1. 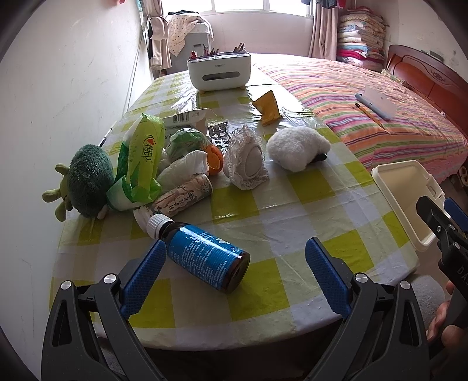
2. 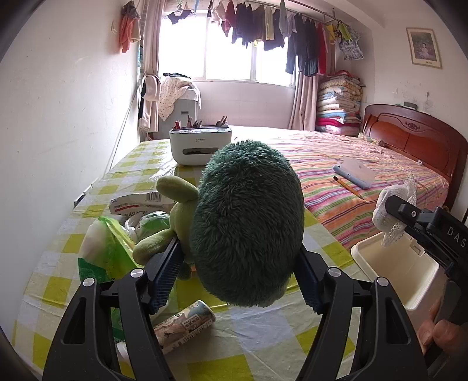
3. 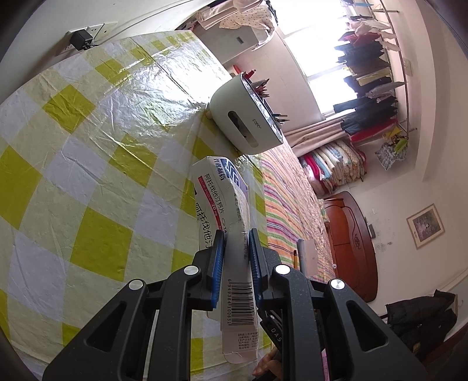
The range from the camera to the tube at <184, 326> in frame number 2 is 12.9 centimeters.
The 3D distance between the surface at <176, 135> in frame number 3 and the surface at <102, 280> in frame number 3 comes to 24.5 centimeters.
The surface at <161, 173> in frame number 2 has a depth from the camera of 53.2 centimeters.
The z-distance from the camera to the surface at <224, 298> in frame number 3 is 9.2 centimeters.
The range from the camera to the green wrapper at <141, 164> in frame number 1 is 19.2 centimeters.
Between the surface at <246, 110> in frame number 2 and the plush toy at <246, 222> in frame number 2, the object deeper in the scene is the surface at <246, 110> in frame number 2.
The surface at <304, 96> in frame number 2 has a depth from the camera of 251.1 centimeters.
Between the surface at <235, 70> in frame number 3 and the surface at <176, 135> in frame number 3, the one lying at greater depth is the surface at <235, 70> in frame number 3.
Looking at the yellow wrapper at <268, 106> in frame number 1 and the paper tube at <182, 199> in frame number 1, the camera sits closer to the paper tube.
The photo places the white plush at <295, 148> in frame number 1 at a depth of 22.9 centimeters.
